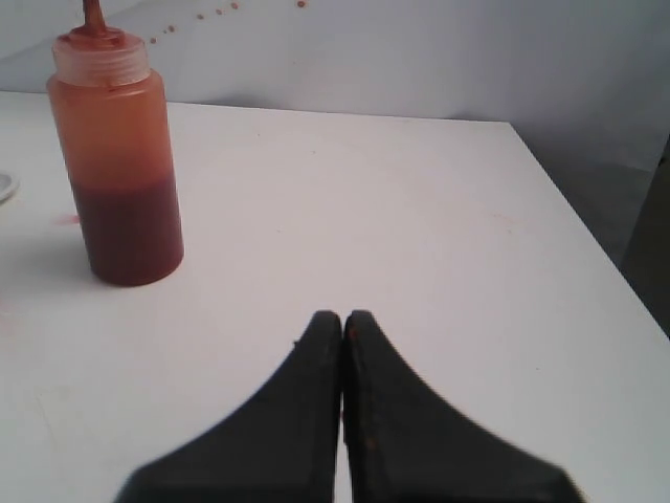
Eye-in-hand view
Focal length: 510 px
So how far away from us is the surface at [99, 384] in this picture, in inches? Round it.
12 inches
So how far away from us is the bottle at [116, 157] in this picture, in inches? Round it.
13 inches
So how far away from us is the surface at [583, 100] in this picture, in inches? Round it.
27 inches
